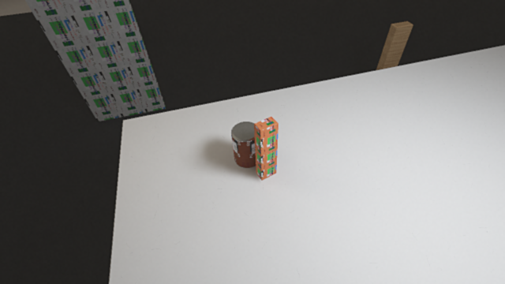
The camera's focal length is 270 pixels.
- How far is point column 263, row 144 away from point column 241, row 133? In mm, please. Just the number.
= 85
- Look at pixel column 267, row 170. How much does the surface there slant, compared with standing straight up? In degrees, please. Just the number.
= 0
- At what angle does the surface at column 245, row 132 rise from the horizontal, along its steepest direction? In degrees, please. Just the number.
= 0
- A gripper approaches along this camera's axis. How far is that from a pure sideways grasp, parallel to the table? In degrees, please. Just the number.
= 46
